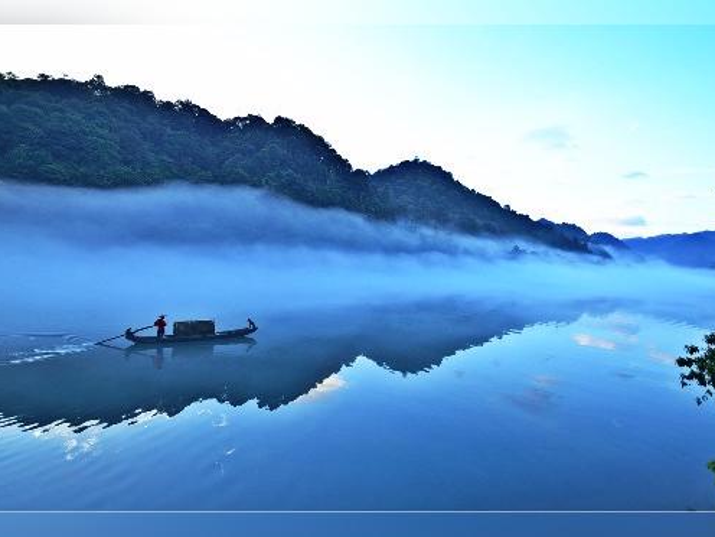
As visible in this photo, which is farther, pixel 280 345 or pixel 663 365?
pixel 280 345

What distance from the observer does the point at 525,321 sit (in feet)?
86.6

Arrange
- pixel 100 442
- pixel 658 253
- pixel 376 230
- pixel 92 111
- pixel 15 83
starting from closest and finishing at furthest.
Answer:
pixel 100 442 → pixel 658 253 → pixel 15 83 → pixel 92 111 → pixel 376 230

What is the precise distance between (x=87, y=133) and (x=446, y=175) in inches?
1928

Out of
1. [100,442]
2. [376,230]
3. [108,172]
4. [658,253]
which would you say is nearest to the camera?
[100,442]

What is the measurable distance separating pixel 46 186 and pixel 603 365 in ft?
75.9

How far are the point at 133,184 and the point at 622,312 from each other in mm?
31242

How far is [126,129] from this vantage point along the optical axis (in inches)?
1112

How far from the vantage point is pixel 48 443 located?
7494 millimetres

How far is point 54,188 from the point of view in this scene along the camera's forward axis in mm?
19705

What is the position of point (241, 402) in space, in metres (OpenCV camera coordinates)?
(-2.80, 3.25, 10.88)

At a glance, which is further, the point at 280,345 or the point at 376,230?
the point at 376,230

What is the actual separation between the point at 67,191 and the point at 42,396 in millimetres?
12303

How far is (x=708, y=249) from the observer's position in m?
10.6

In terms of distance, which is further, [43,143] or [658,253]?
[43,143]

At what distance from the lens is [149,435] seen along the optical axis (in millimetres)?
8114

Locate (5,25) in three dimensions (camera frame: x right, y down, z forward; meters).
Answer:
(-2.08, -1.44, 2.71)

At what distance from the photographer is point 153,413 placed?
946 centimetres

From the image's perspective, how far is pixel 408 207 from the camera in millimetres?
52158

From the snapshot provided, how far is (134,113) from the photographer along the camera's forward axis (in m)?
31.0

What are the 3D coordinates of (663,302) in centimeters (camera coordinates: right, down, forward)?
(2281, 252, 3163)

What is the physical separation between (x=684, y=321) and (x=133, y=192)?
31192 mm

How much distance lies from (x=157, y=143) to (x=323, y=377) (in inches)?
964
